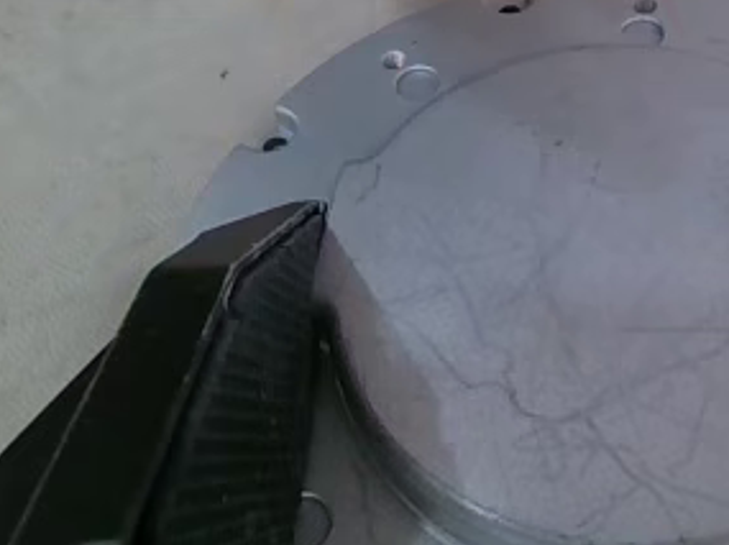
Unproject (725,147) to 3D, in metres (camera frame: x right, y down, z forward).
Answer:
(0.037, -0.013, 0.099)

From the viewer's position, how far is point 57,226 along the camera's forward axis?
14.5 cm

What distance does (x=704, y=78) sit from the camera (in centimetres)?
10.5

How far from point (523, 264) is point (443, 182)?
0.013 meters

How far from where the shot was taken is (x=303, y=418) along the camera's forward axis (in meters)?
0.094

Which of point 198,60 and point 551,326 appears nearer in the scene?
point 551,326

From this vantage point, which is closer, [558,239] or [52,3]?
[558,239]

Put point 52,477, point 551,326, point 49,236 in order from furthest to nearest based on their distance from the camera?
point 49,236, point 551,326, point 52,477

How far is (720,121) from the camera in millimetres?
101

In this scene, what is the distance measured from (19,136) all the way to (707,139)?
101 mm

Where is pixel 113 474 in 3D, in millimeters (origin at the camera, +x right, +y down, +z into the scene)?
(-15, 12, 66)

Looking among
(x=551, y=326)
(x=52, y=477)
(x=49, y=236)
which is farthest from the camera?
(x=49, y=236)

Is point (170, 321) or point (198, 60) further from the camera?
point (198, 60)

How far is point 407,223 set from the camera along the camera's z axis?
3.98 inches

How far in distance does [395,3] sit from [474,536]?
102mm

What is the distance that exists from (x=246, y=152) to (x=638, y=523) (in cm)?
5.9

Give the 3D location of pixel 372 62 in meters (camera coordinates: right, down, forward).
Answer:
(0.001, -0.025, 0.118)

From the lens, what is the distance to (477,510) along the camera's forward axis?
8.3 centimetres

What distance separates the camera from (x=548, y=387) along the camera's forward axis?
8.9cm

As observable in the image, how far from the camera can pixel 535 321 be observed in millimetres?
93

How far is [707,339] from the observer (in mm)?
89

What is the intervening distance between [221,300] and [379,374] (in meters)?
0.019
